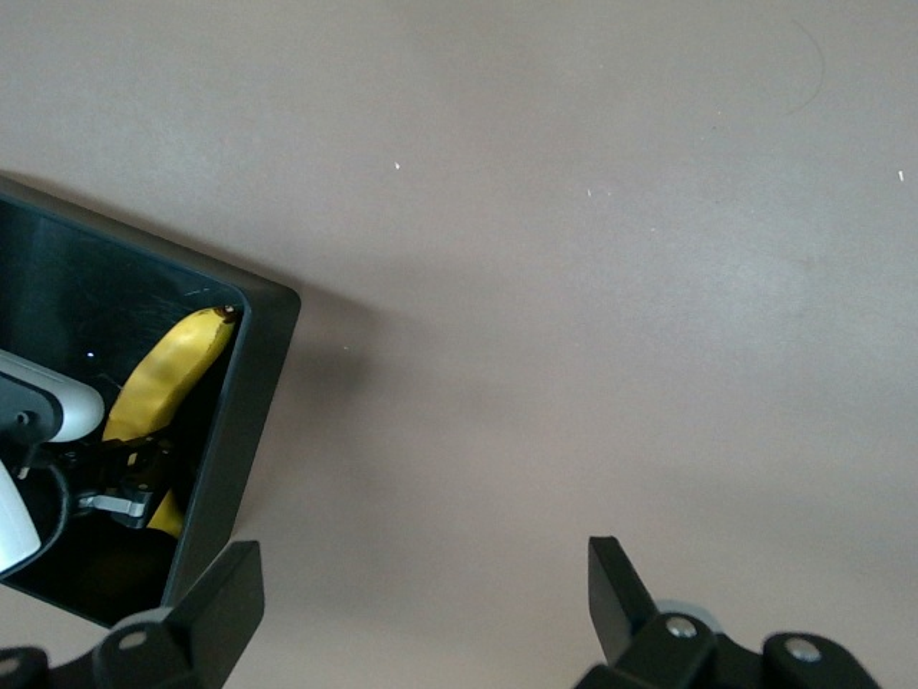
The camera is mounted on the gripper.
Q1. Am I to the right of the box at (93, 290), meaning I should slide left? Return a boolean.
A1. true

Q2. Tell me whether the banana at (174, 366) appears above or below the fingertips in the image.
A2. In the image, the banana at (174, 366) is above the fingertips.

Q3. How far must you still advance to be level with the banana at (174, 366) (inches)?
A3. 8.2 in forward.

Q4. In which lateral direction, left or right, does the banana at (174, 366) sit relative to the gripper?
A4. Left, I think.

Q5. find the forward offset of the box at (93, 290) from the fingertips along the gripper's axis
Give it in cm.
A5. Roughly 27.6 cm ahead of the tips.

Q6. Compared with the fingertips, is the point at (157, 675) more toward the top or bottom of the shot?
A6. The point at (157, 675) is nearer the bottom of the shot than the fingertips.

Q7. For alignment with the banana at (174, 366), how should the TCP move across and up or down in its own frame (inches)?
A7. The gripper should go 7.0 in left and 0.9 in up.

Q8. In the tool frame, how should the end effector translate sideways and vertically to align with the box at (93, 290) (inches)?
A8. In the gripper frame, pointing the fingers straight at the box at (93, 290) calls for a shift of 10.7 in left and 2.8 in up.

